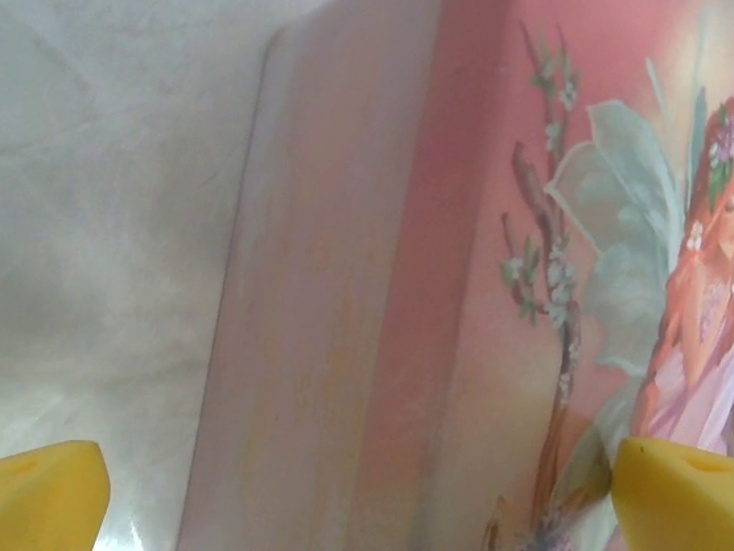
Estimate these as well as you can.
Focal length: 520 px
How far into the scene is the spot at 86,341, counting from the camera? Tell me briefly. The range from the camera to the spot at 86,341 is 11.8 centimetres.
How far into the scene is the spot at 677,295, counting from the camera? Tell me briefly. The range from the camera to the spot at 677,295 is 9.9 centimetres.
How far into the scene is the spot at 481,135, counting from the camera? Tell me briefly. The range from the camera to the spot at 481,135 is 6.6 centimetres.
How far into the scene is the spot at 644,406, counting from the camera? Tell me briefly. The range from the camera to the spot at 644,406 is 10.1 centimetres.
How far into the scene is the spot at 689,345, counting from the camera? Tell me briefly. The range from the camera to the spot at 689,345 is 10.8 centimetres.
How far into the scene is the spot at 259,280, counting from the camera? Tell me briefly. The range from the camera to the spot at 259,280 is 12.0 centimetres.
